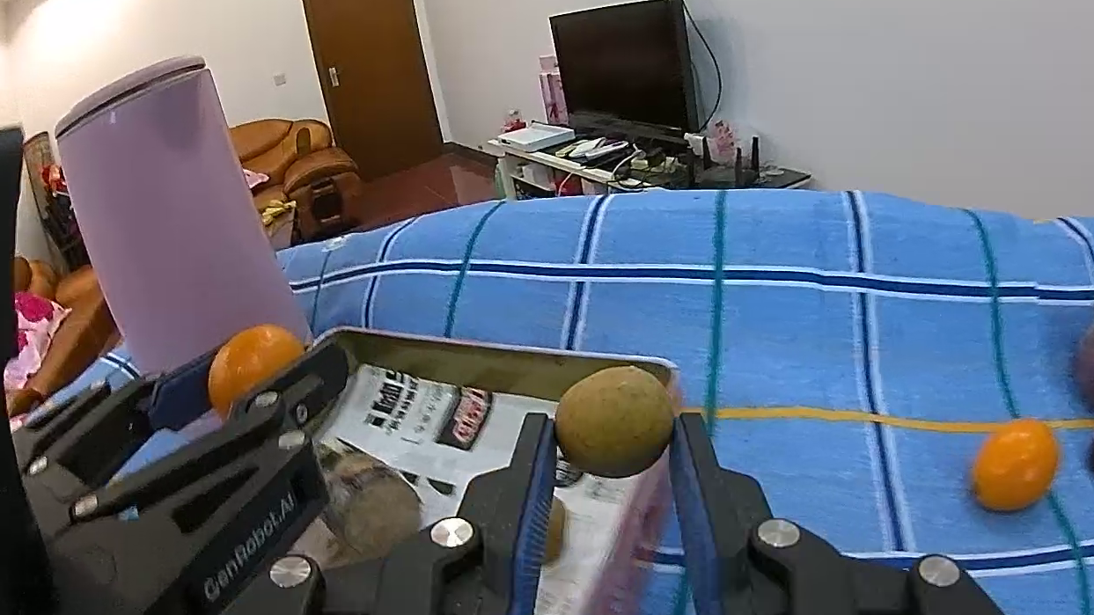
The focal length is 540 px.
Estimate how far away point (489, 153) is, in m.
3.645
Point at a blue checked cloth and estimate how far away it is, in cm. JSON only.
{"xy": [823, 336], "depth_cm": 26.2}
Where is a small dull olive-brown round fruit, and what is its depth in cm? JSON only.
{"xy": [616, 421], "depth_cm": 11.3}
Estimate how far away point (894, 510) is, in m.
0.179
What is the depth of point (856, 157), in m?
1.342
